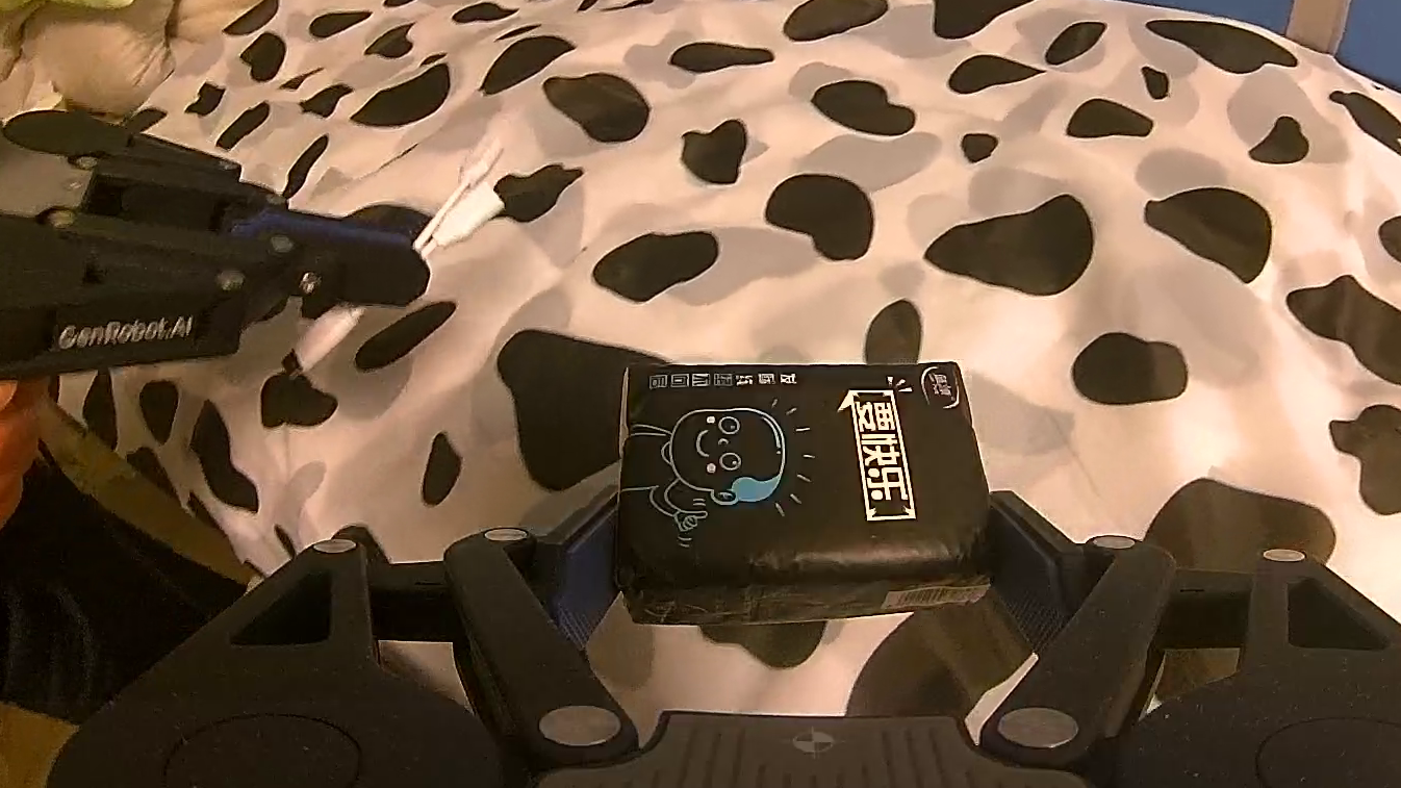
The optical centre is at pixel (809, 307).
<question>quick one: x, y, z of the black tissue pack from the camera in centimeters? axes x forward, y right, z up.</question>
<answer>(12.3, -0.1, -2.6)</answer>
